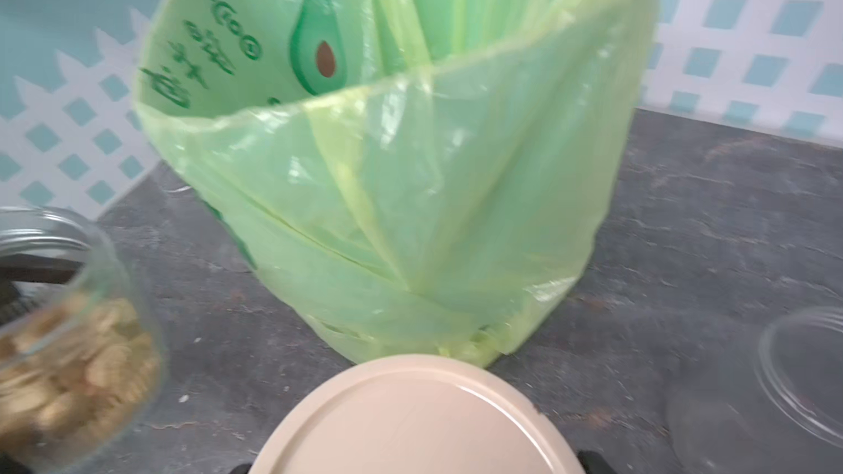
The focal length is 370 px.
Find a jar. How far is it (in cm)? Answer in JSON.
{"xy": [795, 406], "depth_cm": 17.3}
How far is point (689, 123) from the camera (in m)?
0.445
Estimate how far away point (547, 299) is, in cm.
21.9
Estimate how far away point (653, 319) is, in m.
0.331
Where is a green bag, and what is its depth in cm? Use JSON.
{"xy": [388, 110], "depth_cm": 11.8}
